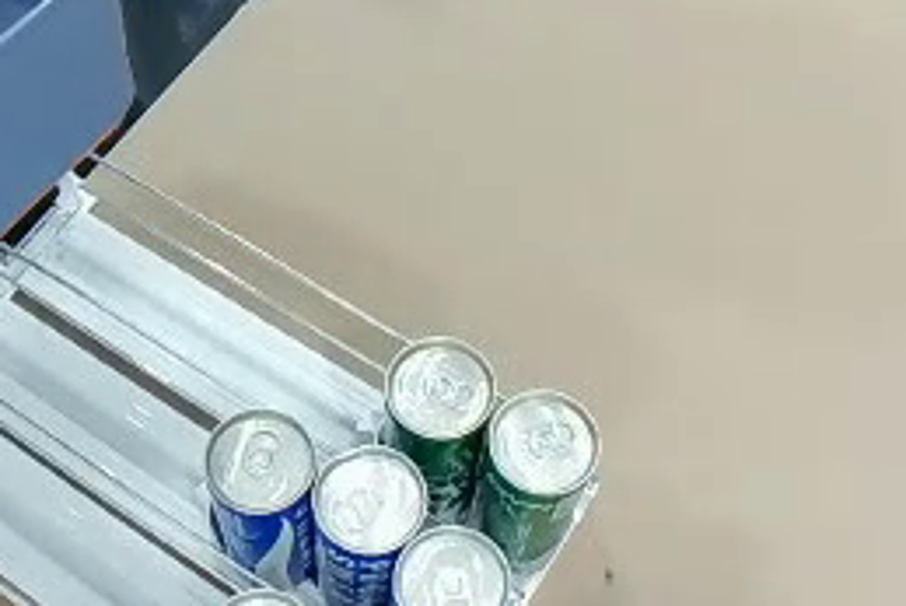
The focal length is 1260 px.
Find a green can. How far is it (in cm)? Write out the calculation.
Position in the image: (540, 460)
Edge pixels: (481, 473), (584, 490)
Size in the image = √((584 - 481)² + (490 - 473)²) = 104 px
Real size ≈ 4.8 cm
Depth = focal length · real size / size in the image = 1260 · 4.8 / 104 = 58.2 cm
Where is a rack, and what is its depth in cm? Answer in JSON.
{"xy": [36, 439], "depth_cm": 71.3}
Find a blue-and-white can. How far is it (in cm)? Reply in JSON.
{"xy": [456, 583], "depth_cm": 54.1}
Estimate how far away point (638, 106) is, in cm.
82.9
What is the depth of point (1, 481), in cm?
70.2
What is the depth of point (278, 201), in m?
0.79
